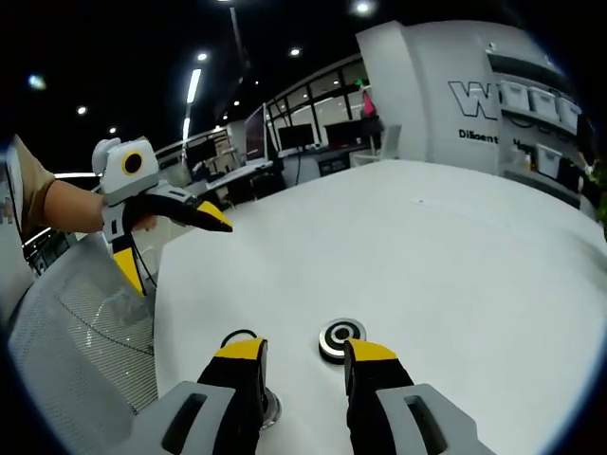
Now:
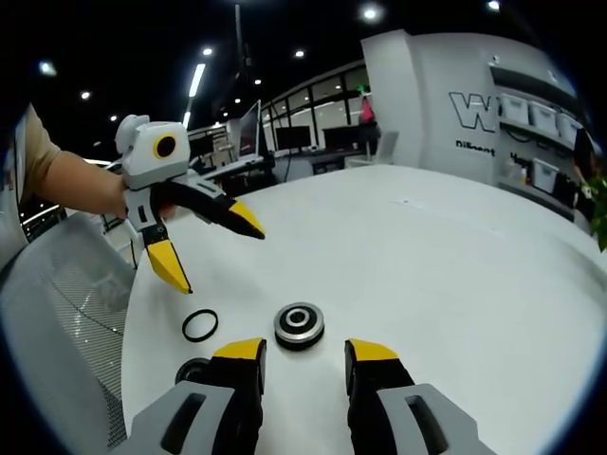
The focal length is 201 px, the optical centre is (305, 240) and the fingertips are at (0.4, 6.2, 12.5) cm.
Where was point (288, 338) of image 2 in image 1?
[332, 354]
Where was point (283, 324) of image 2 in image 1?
[325, 340]
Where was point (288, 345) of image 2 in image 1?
[333, 360]
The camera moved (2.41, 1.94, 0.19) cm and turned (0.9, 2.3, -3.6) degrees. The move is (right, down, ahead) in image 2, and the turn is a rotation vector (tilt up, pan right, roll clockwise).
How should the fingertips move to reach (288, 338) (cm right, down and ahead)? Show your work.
Same point in image 1: (332, 354)
Lens distortion: too large to triangulate
Estimated depth ≈ 14.1 cm
Right of the camera ≈ -1.3 cm
Down from the camera ≈ 7.5 cm
From the fingertips = (right, down, depth) − fingertips = (-1.3, 7.5, 14.1) − (0.4, 6.2, 12.5) = (-1.7, 1.3, 1.6) cm
Between the fingers? no
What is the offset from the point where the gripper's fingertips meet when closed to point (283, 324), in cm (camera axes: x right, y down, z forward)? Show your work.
Same point in image 1: (325, 340)
Lens distortion: too large to triangulate
Estimated depth ≈ 15.2 cm
Right of the camera ≈ -1.8 cm
Down from the camera ≈ 6.8 cm
From the fingertips = (right, down, depth) − fingertips = (-1.8, 6.8, 15.2) − (0.4, 6.2, 12.5) = (-2.2, 0.6, 2.7) cm
Between the fingers? no
